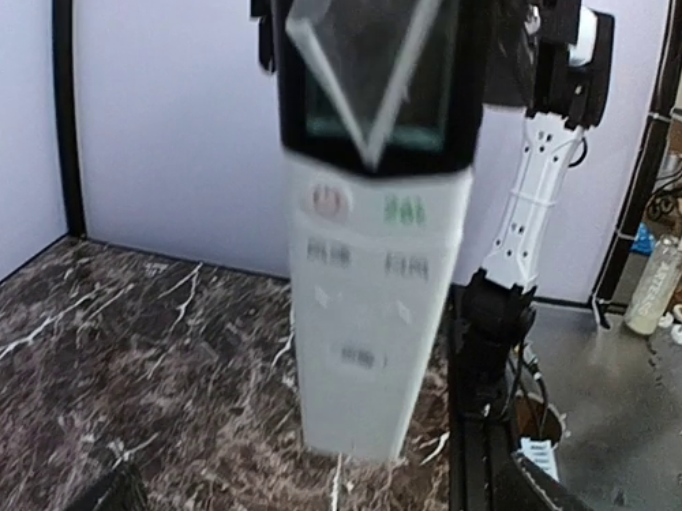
(1) Find the depth of pixel (70, 74).
A) 57.6 in
B) 28.3 in
C) 19.9 in
D) 40.4 in
Solution: B) 28.3 in
(2) Find the depth of pixel (572, 459).
A) 27.8 in
B) 18.4 in
Solution: B) 18.4 in
(3) Find the depth of pixel (188, 454).
A) 79.6 in
B) 17.1 in
C) 36.9 in
D) 7.9 in
Solution: B) 17.1 in
(4) Find the depth of pixel (164, 465).
A) 16.3 in
B) 10.0 in
Solution: A) 16.3 in
(5) Find the depth of pixel (34, 123).
A) 18.7 in
B) 27.1 in
Solution: B) 27.1 in
(6) Find the depth of pixel (7, 30).
A) 12.7 in
B) 22.0 in
C) 37.9 in
D) 7.4 in
Solution: B) 22.0 in
(7) Tell me how far it is between pixel (615, 300) and pixel (164, 465).
A) 17.5 in
B) 30.1 in
Solution: B) 30.1 in
(8) does the camera sit more than 10 in from pixel (615, 300)
A) No
B) Yes
Solution: B) Yes
